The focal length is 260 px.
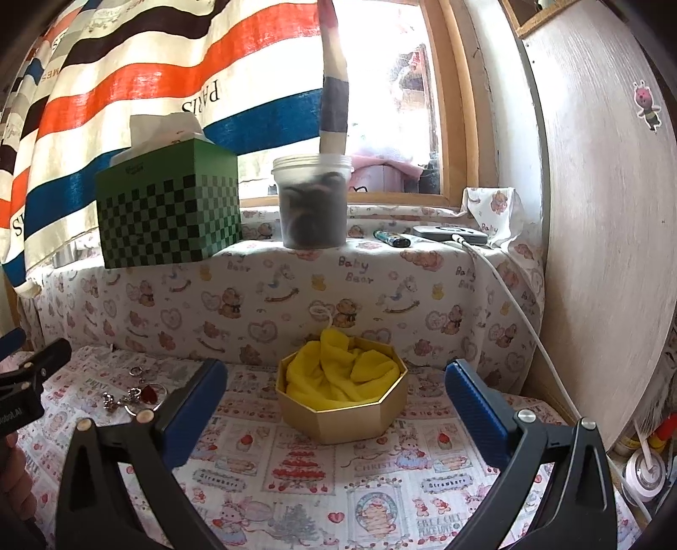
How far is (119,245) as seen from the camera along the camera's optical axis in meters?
0.23

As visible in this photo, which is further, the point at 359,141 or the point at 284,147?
the point at 359,141

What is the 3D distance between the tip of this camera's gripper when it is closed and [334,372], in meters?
0.14

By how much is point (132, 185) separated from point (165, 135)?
6.9 centimetres

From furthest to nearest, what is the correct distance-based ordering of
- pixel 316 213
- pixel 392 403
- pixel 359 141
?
pixel 359 141
pixel 316 213
pixel 392 403

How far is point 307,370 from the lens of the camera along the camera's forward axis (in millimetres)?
260

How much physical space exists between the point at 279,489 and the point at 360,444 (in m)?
0.08

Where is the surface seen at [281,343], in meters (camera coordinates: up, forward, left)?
(-0.068, 0.294, 0.065)

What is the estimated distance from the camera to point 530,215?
27.3cm

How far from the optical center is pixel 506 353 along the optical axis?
0.30 metres

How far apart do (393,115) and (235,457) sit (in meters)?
0.55

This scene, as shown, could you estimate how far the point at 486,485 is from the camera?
130mm

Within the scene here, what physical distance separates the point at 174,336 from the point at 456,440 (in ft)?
1.15

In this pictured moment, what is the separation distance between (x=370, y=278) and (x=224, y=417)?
0.670 ft

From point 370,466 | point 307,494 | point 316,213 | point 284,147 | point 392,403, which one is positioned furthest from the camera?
point 284,147

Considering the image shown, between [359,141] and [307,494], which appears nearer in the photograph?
[307,494]

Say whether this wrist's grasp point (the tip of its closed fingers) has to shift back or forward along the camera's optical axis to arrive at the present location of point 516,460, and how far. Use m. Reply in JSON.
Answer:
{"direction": "back", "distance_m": 0.086}

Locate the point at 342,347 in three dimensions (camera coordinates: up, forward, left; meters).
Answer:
(-0.068, 0.276, -0.007)

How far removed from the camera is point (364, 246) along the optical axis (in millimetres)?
282

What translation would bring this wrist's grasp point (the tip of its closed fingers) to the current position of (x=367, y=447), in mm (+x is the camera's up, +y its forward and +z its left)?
(-96, 51, -23)

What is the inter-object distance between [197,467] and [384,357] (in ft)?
0.69

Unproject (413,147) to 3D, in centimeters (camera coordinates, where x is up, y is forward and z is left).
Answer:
(25.9, 42.2, -14.4)

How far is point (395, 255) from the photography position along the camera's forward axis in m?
0.26

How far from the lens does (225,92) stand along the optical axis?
0.837ft

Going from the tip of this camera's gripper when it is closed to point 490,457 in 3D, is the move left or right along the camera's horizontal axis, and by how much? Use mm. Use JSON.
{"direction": "right", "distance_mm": 49}

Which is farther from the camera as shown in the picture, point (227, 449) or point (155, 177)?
point (155, 177)

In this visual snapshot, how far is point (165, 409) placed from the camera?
2.48 inches
